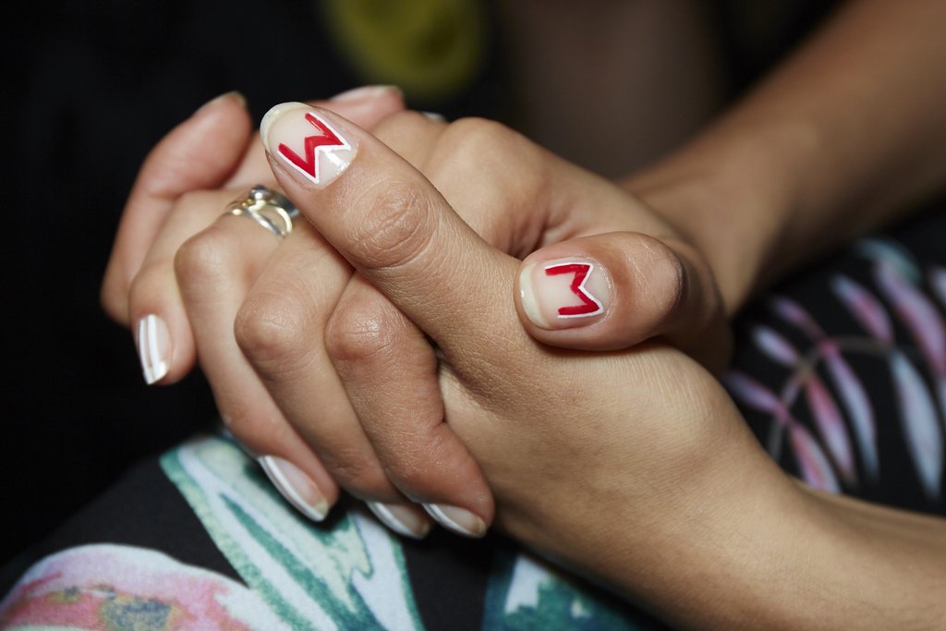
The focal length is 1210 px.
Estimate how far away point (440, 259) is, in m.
0.210
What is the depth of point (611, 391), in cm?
21.9
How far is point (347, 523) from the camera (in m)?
0.251
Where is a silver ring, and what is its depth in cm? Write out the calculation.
Position in the image: (266, 209)
Edge pixels: (236, 200), (293, 219)
Apparent size = √((293 − 236)² + (219 − 200)²) = 60 px
Real size ≈ 1.3 cm
Depth = focal length × real size / apparent size = 1210 × 1.3 / 60 = 26.2 cm
